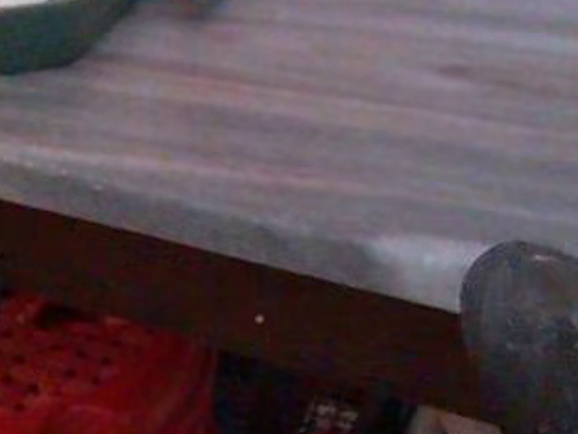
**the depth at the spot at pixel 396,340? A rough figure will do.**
22 centimetres.

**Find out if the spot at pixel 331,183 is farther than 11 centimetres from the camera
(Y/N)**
Y.

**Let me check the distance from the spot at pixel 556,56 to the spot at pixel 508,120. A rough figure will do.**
7 centimetres.

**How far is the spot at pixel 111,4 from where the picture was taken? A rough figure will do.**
29 centimetres.

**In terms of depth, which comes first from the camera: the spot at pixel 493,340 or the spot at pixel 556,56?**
The spot at pixel 493,340.

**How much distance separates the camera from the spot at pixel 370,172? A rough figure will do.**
23 centimetres.

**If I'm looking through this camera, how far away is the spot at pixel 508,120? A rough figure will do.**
27 centimetres.

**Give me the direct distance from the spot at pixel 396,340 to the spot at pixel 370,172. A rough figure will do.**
5 centimetres.

